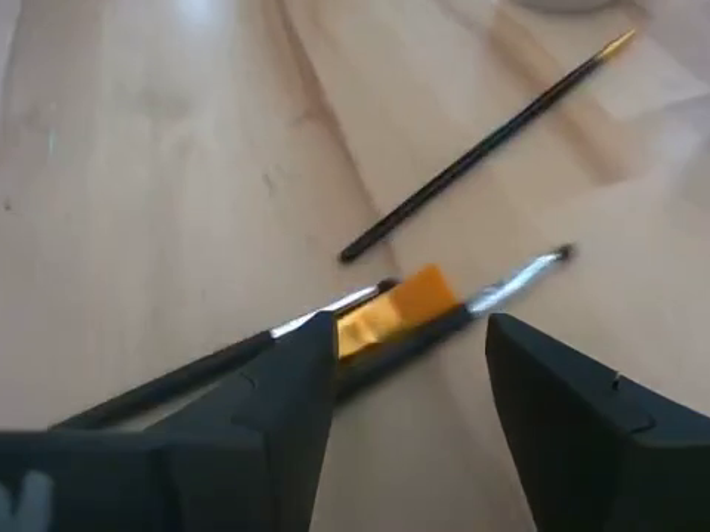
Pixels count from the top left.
From the wrist camera's point of view, how high or low is the thin paintbrush @ (567, 83) relative to the gripper's aim? up 5.8 centimetres
What advance is still needed to bring the fingertips level with the thin paintbrush @ (567, 83)? roughly 9.9 centimetres
Which way is the thin paintbrush @ (567, 83), left or right of the gripper jaws? right
